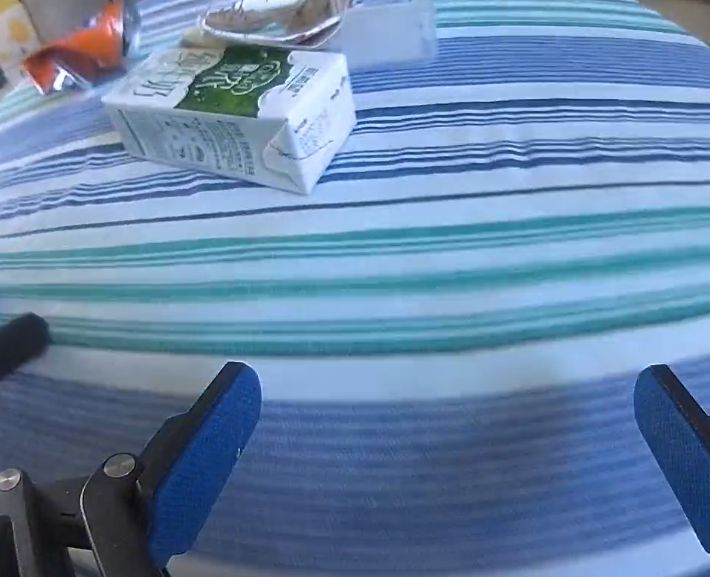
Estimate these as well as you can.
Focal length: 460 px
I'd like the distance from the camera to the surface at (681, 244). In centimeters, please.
13.8 cm
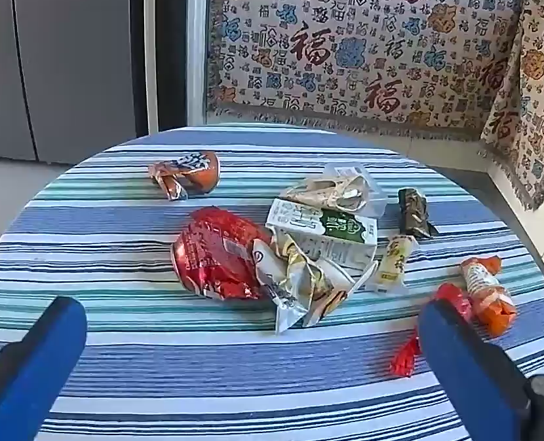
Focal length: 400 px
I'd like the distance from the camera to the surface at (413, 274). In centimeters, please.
44.4 cm
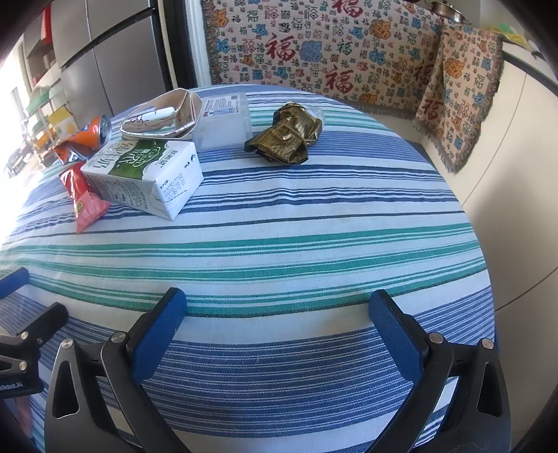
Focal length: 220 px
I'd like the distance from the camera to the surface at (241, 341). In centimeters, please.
9.8 cm
